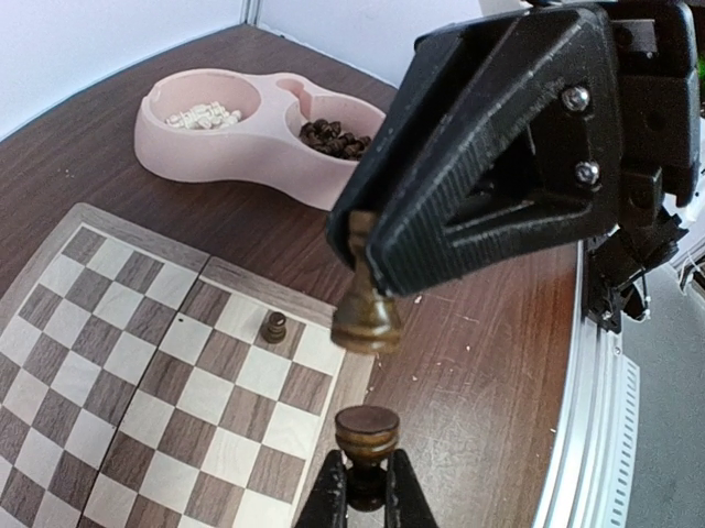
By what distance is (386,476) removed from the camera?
86mm

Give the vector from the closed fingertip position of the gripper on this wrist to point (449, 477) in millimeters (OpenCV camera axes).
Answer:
(66, 104, 159)

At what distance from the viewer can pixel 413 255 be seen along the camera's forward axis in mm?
75

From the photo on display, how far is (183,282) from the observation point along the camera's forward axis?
25.1cm

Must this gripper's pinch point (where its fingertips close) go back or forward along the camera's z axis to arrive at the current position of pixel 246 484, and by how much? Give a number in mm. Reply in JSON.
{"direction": "forward", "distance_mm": 99}

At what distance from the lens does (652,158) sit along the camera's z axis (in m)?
0.08

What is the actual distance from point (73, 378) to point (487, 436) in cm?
31.7

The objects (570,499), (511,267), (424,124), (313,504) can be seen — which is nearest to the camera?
(313,504)

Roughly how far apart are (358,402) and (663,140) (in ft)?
0.75

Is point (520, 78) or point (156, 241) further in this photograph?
point (156, 241)

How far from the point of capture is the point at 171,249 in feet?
0.86

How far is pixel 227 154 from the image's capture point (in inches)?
12.92

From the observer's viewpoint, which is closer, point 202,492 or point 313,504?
point 313,504

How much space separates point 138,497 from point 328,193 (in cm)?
30.0

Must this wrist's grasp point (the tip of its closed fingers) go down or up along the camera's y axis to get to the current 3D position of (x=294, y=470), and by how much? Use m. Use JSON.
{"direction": "down", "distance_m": 0.068}

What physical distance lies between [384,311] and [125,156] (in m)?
0.38

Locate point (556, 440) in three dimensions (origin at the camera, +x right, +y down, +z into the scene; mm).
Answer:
(184, 157, 295)

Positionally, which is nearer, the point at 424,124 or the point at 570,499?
the point at 424,124

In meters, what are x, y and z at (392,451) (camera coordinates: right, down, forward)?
(0.008, 0.045, 0.087)

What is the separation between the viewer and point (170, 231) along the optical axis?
0.980 ft

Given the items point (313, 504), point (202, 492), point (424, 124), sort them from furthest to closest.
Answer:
point (202, 492) → point (424, 124) → point (313, 504)

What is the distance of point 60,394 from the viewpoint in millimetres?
178

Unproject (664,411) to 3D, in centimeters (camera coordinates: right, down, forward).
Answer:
(39.6, 17.9, 35.2)

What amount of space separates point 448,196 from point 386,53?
648mm

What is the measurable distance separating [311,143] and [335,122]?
49mm

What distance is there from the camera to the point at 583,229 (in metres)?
0.09

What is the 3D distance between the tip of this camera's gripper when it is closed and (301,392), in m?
0.15
